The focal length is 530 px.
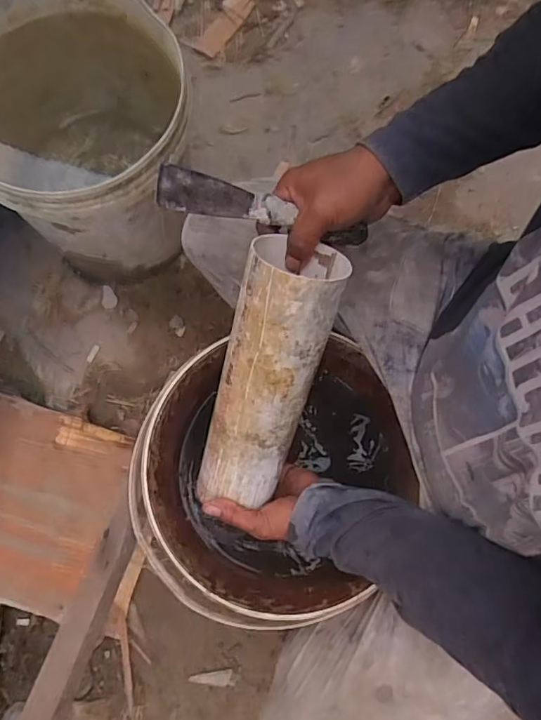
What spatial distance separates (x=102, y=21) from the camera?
0.71 metres

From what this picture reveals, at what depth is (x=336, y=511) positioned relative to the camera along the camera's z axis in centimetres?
53.7

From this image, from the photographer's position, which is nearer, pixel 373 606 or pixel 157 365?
pixel 373 606

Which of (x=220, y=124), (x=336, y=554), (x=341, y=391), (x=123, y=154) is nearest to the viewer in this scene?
(x=336, y=554)

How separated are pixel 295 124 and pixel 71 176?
0.44 m

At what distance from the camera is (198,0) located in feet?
3.56

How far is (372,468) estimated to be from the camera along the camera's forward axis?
0.69 m

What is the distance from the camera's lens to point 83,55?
75.9cm

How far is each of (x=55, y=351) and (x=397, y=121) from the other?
27.89 inches

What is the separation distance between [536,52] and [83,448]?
78.5 cm

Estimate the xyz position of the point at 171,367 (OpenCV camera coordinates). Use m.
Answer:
(-0.175, 0.013, 0.931)

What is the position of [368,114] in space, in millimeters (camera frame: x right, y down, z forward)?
(194, -486, 1040)

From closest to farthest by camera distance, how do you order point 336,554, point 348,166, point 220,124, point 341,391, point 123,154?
point 348,166
point 336,554
point 341,391
point 123,154
point 220,124

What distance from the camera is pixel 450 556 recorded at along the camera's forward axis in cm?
43.2

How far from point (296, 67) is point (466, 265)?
2.285ft

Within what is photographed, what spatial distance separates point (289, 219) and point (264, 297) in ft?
0.28

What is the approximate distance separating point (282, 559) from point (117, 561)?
8.01 inches

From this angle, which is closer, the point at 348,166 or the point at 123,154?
the point at 348,166

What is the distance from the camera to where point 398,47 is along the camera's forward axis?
3.573 feet

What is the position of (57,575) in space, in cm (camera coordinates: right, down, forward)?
(-33.2, 33.7, 82.1)

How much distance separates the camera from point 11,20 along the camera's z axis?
69.1 cm

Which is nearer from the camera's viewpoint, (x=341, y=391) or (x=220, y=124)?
(x=341, y=391)

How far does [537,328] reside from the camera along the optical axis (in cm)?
34.5
